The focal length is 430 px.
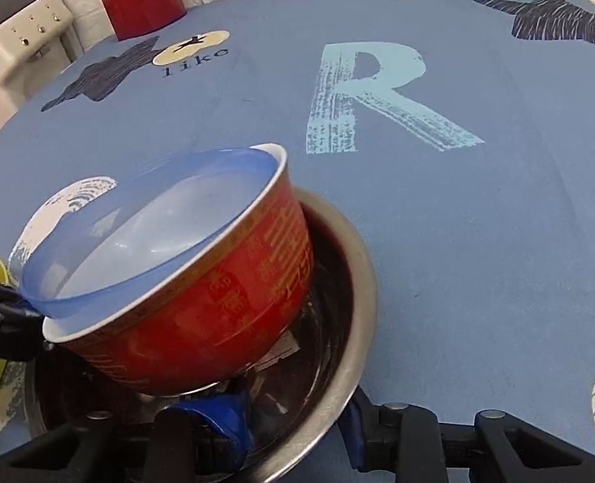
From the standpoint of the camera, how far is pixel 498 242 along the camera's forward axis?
20.1 cm

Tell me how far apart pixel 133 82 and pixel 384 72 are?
0.31 meters

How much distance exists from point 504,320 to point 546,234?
0.06 meters

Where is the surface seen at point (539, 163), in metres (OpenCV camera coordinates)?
(0.144, -0.049, 0.234)

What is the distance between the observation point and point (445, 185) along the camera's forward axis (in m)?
0.24

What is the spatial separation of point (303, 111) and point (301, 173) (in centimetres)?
8.0

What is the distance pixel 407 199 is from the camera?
0.24 m

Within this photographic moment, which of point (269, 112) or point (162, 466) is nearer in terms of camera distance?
point (162, 466)

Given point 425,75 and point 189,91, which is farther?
point 189,91

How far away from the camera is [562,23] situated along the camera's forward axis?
1.266 feet

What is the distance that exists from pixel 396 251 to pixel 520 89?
195 mm

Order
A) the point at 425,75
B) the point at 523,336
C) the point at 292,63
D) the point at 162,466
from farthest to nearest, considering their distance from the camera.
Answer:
the point at 292,63
the point at 425,75
the point at 523,336
the point at 162,466

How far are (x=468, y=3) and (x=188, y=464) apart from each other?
57.3cm

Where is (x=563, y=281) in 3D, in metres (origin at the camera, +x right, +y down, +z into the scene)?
(0.123, 0.016, 0.177)

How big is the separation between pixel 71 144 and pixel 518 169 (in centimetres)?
40.5

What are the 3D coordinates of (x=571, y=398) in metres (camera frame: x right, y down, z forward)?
(0.107, 0.059, 0.140)

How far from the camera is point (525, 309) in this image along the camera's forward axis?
17.3 centimetres

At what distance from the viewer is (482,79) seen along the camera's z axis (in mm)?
316

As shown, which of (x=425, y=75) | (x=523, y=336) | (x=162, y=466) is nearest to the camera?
(x=162, y=466)

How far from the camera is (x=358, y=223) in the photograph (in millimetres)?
231

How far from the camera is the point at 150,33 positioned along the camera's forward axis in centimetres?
66.9

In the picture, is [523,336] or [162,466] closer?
[162,466]

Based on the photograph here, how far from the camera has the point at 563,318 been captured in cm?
16.5
